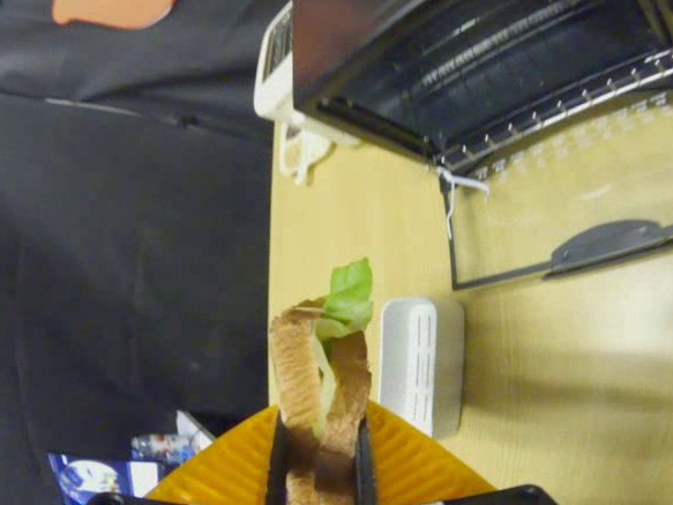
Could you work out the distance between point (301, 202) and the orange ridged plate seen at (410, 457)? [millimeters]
601 millimetres
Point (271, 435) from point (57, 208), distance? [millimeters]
889 millimetres
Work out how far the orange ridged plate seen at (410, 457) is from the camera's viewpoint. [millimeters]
94 millimetres
